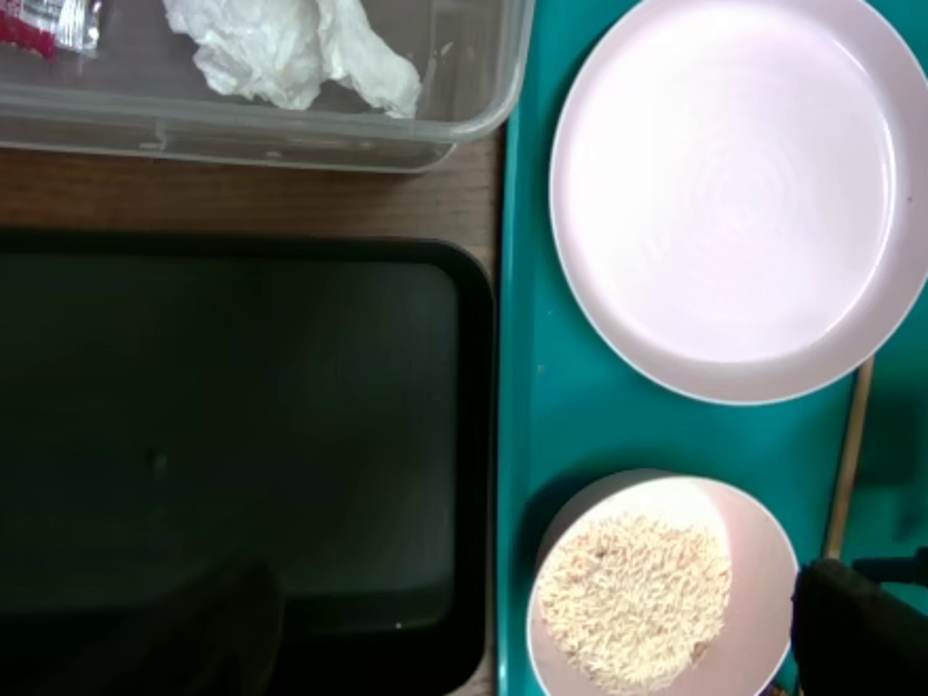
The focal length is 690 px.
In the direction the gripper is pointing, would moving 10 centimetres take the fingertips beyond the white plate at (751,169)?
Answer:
no
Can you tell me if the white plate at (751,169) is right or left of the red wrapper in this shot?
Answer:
right
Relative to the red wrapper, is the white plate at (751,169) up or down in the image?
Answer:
down
